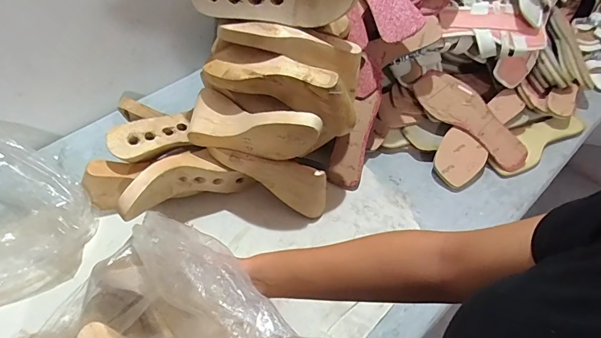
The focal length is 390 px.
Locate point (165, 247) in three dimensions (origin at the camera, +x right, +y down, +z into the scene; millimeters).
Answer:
(-144, 84, 419)

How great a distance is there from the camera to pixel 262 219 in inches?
26.91

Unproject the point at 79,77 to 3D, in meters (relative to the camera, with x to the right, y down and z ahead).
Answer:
(-0.409, -0.169, 0.726)

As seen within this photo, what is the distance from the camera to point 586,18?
3.149 ft

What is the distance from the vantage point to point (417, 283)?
391 millimetres

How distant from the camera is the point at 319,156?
0.703 meters

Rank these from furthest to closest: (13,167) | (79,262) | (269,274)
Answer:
1. (79,262)
2. (13,167)
3. (269,274)

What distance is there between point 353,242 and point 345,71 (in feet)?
0.924

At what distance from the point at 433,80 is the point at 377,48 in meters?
0.130

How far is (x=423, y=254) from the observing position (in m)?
0.387

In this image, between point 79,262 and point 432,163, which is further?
point 432,163

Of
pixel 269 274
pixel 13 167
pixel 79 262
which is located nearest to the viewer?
pixel 269 274

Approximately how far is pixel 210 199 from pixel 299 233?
164 mm

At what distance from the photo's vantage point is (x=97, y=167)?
1.990ft

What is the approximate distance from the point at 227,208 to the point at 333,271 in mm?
308

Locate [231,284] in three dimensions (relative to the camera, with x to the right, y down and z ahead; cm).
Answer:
(-6.4, 10.6, 36.3)

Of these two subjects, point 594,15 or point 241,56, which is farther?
point 594,15

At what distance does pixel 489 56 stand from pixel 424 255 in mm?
509

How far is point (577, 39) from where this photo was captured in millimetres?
929

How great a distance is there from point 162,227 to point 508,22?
67.0cm

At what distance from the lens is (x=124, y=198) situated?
1.770 feet

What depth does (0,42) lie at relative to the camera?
60.0 cm

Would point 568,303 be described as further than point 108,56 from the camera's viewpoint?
No
